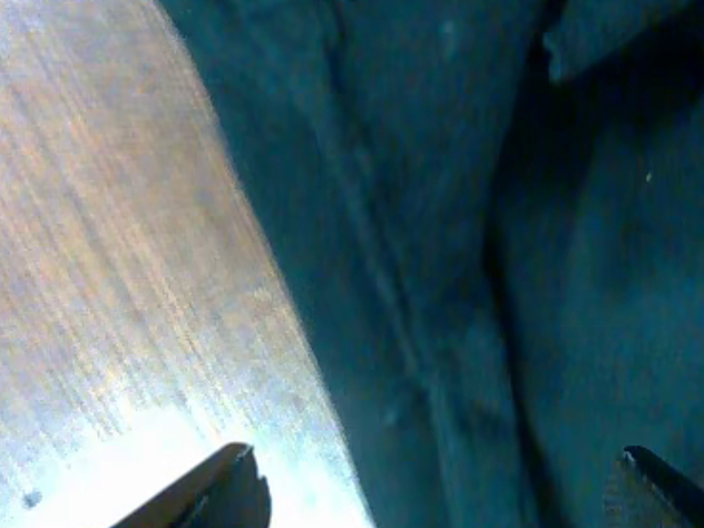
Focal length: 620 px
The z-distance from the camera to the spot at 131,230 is 12 centimetres.
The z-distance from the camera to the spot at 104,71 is 12 centimetres.
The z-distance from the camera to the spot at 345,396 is 13 centimetres.
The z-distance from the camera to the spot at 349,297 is 12 centimetres.
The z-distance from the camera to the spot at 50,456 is 13 centimetres.
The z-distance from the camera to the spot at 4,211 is 12 centimetres.
